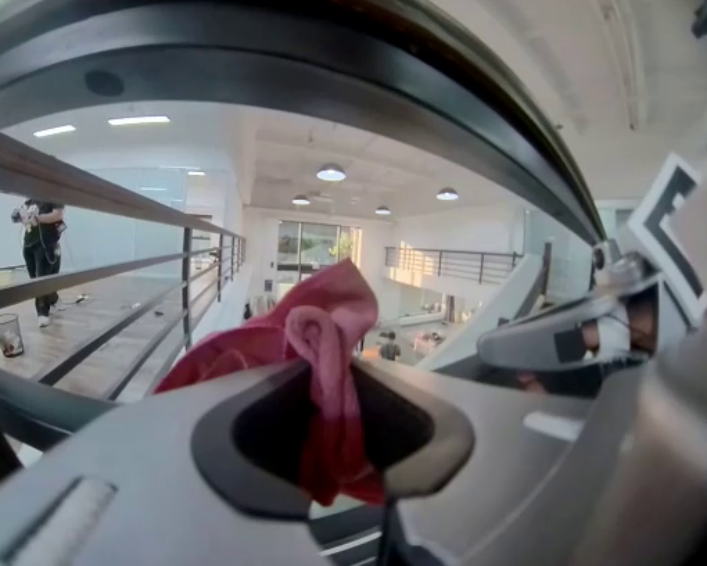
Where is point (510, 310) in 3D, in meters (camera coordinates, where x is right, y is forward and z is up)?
(2.572, 3.083, -0.498)

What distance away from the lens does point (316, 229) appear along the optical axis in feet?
24.46

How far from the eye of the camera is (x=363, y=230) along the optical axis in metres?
8.09

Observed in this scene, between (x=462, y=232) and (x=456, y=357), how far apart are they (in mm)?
4393

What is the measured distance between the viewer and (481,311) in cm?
271.8

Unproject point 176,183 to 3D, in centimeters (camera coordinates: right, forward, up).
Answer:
(-335.8, 279.8, 183.8)

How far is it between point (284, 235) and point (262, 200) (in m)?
1.45

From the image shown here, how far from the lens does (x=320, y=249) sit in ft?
25.16

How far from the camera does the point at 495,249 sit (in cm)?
492.5

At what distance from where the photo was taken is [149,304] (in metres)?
0.57

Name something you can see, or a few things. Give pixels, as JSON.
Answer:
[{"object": "cloth", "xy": [323, 326]}, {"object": "handrail", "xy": [294, 63]}]

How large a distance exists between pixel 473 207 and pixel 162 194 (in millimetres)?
7601

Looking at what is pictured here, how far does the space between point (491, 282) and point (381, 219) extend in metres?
4.88

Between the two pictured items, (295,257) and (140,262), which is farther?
(295,257)

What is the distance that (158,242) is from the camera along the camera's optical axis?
2.85m

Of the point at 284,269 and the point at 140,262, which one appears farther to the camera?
the point at 284,269

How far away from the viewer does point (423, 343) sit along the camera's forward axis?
6929mm
